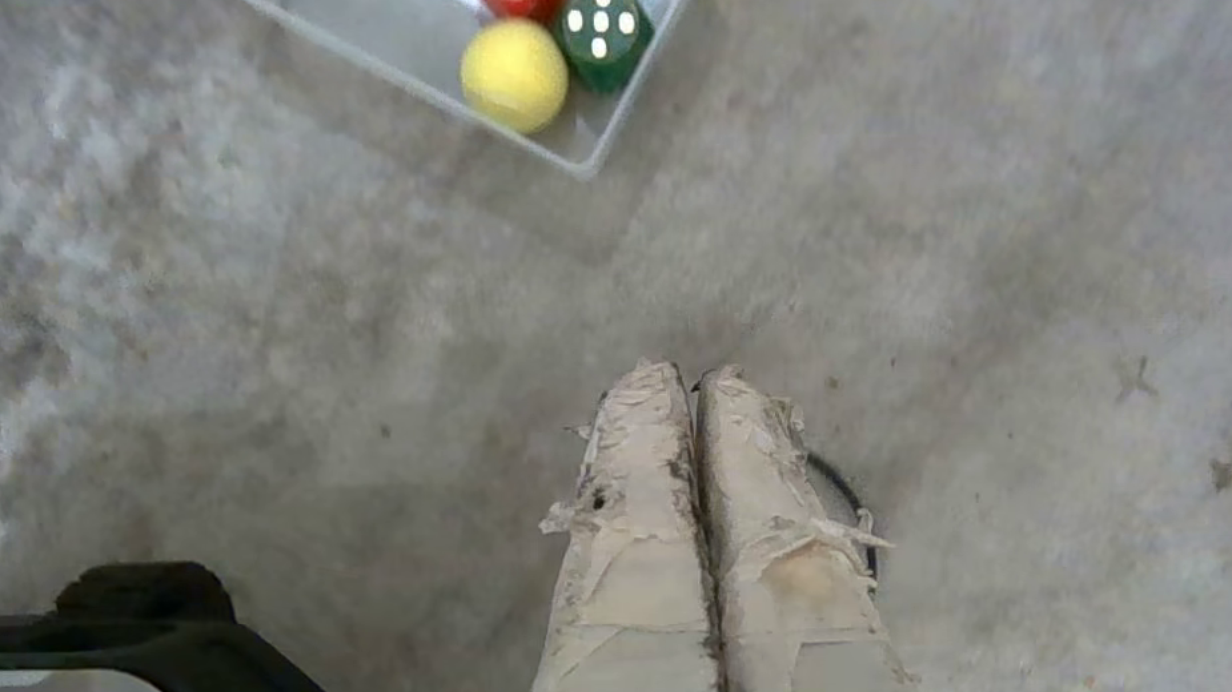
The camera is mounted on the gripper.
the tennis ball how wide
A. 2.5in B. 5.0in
A
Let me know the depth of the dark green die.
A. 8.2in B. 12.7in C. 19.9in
C
